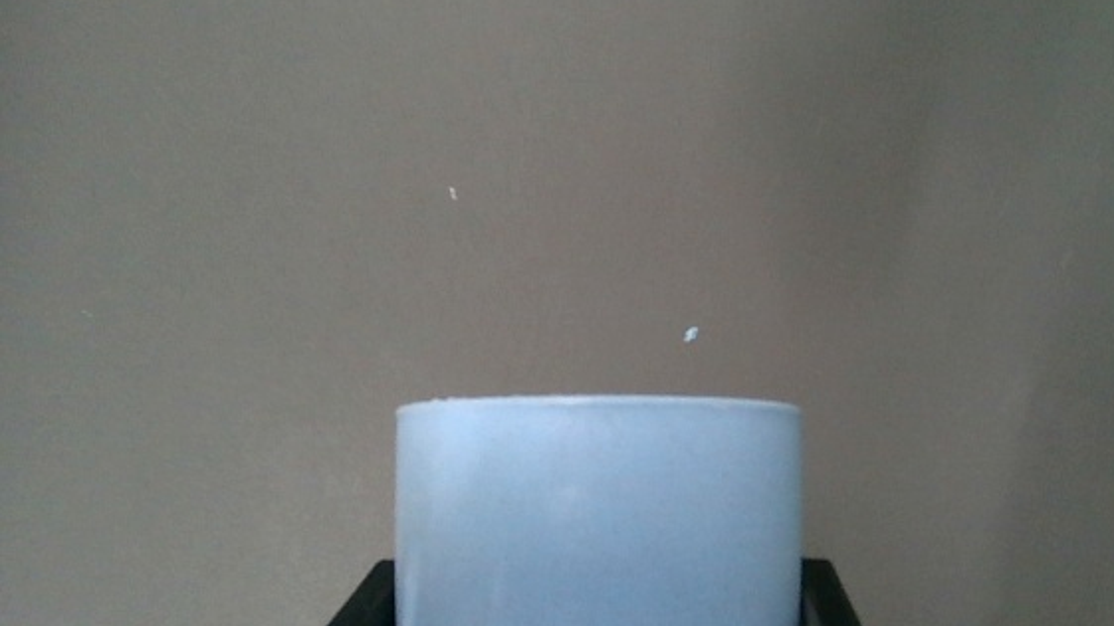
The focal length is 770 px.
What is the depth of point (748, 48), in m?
0.409
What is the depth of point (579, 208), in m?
0.415
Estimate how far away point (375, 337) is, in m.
0.417
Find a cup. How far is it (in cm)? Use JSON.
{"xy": [601, 547], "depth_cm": 10.7}
